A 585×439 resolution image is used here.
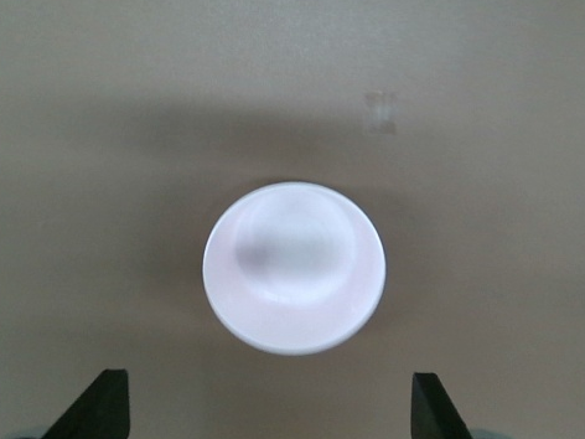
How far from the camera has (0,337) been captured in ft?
1.246

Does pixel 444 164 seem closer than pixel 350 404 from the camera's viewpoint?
Yes

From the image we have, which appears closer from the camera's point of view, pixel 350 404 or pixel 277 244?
pixel 277 244

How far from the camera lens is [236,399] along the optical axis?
40.1 cm

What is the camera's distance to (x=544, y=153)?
13.37 inches

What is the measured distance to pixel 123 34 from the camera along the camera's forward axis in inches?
12.33

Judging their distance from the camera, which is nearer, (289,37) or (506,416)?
(289,37)

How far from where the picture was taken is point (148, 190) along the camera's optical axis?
34.5 centimetres

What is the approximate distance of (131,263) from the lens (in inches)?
14.27

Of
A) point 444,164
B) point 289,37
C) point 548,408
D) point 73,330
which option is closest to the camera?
point 289,37

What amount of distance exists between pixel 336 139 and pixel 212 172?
0.091m

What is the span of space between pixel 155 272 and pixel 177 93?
0.439 ft

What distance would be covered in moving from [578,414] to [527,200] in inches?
8.06

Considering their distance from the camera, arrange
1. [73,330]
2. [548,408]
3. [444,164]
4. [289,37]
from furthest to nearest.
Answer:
[548,408] > [73,330] > [444,164] > [289,37]

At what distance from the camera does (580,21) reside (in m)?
0.312

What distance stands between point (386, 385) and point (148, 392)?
0.639 ft

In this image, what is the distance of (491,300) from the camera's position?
1.236 ft

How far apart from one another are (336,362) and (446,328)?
0.093 m

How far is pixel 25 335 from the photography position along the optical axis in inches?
14.94

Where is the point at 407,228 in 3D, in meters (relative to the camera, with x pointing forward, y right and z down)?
(0.357, 0.086, 0.007)

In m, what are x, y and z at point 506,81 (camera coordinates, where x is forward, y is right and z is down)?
(0.324, 0.148, -0.096)

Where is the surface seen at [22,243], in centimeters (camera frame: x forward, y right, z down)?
(35.5, -19.8, 1.8)

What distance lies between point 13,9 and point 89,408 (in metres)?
0.287
